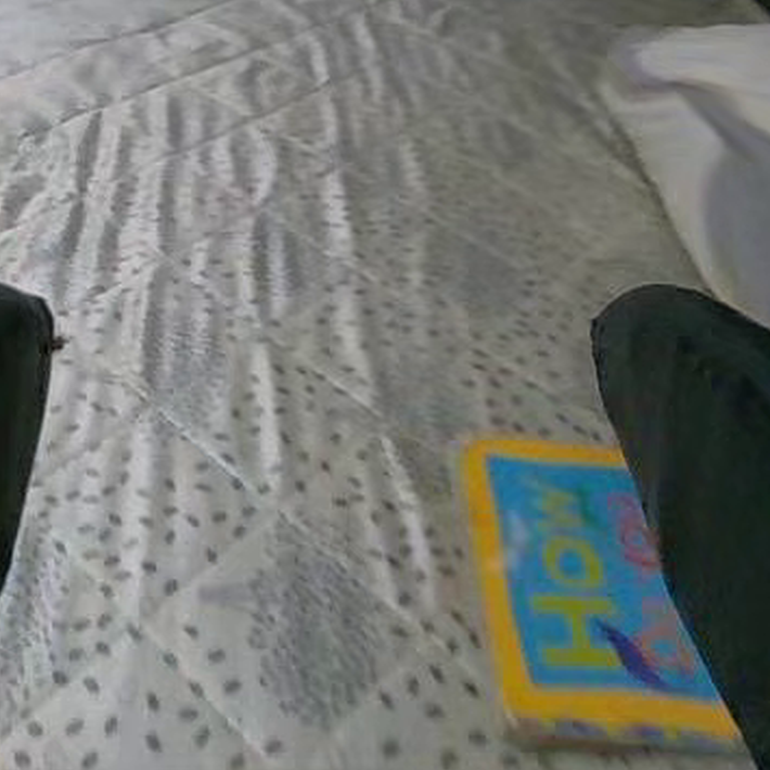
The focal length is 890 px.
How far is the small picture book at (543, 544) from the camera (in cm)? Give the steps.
Physical size ≈ 17.5 cm
Edges: (498, 436), (628, 744)
Size in the image = sqrt((628 - 498)^2 + (744 - 436)^2) = 334 px
Distance = focal length * physical size / size in the image = 890 * 17.5 / 334 = 46.6 cm
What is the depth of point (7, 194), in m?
0.690
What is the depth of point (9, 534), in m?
0.092
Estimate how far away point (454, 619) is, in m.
0.457
